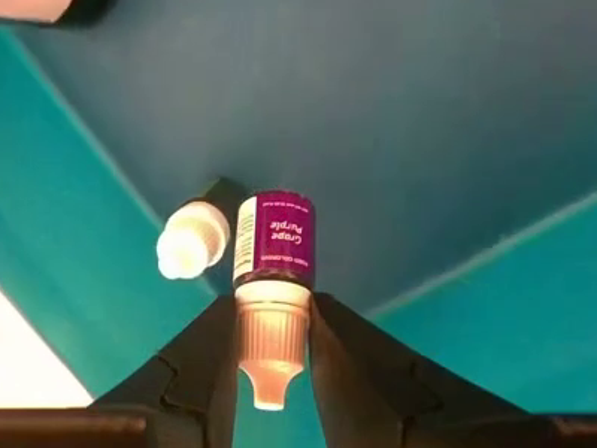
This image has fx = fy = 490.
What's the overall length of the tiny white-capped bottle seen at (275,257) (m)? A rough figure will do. 0.05
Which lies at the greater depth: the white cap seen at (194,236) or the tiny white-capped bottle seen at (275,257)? white cap
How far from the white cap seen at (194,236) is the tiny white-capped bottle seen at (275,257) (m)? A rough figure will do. 0.03
